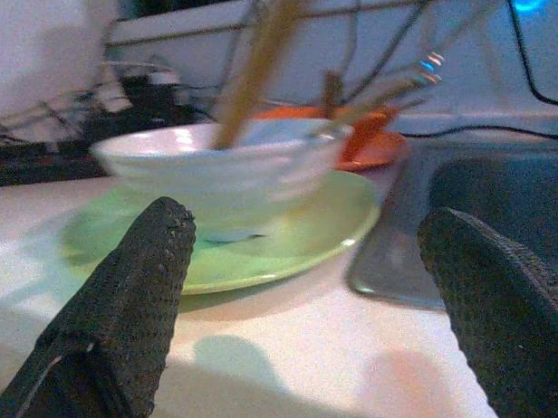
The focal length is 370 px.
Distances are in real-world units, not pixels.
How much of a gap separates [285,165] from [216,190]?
3.7 cm

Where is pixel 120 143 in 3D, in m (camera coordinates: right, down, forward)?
(-0.108, -0.045, 0.248)

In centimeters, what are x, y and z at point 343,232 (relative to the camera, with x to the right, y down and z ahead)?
(4.0, 1.5, 22.3)

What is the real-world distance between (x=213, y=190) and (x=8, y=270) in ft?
0.507

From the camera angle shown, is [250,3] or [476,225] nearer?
[476,225]

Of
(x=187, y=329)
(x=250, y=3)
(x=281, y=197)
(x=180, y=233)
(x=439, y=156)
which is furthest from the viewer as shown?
(x=250, y=3)

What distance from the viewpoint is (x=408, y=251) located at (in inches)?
8.32

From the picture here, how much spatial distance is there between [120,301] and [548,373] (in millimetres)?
72

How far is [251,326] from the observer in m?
0.160

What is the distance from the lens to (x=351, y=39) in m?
0.522

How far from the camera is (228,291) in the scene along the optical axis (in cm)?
18.3

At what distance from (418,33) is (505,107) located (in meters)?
0.155

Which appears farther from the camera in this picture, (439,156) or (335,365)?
(439,156)

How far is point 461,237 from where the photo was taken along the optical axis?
0.082 metres

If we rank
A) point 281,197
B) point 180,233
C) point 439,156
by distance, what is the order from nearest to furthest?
point 180,233
point 281,197
point 439,156

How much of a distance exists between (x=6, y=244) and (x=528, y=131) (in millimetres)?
595

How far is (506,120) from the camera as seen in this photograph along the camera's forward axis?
0.494 metres

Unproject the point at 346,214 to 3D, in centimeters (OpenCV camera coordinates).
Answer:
(4.5, 0.4, 24.4)

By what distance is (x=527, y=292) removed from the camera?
0.207 ft

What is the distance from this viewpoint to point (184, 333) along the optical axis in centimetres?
15.8

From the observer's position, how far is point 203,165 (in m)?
0.171

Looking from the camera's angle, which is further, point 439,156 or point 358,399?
point 439,156

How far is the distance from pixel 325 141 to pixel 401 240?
8.3cm
